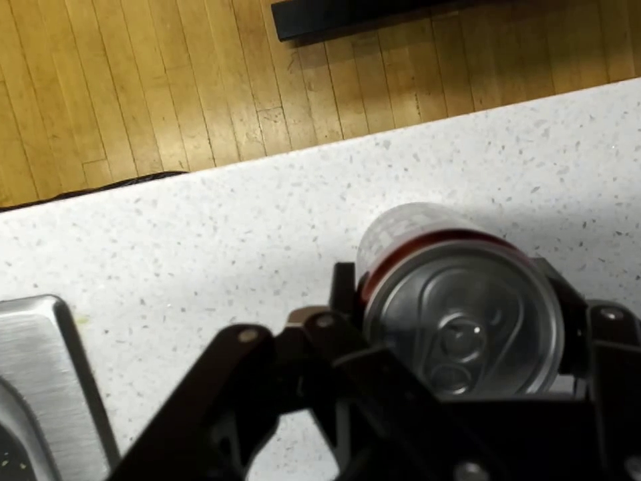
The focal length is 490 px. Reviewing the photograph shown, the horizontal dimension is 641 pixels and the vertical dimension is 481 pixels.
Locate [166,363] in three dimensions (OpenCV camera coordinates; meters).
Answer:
(-0.076, 0.061, 0.249)

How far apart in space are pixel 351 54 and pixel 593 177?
859 millimetres

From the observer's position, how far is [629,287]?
0.756 feet

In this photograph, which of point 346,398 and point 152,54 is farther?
point 152,54

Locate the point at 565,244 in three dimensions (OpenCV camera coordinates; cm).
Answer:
(11.8, 0.2, 22.9)

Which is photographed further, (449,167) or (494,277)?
(449,167)

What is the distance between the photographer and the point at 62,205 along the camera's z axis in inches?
9.46

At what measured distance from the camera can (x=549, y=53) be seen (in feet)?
3.156

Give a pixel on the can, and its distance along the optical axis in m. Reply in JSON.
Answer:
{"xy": [473, 314], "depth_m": 0.134}

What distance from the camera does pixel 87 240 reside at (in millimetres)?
242

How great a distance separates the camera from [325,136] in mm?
1044

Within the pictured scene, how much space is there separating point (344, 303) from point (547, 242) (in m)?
0.140

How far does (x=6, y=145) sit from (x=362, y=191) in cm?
119.7

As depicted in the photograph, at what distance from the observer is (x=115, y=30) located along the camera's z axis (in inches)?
42.44

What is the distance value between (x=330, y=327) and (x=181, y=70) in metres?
1.064

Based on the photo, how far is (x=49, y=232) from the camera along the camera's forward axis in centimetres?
24.3

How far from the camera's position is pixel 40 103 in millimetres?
1132

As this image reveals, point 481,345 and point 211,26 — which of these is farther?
point 211,26
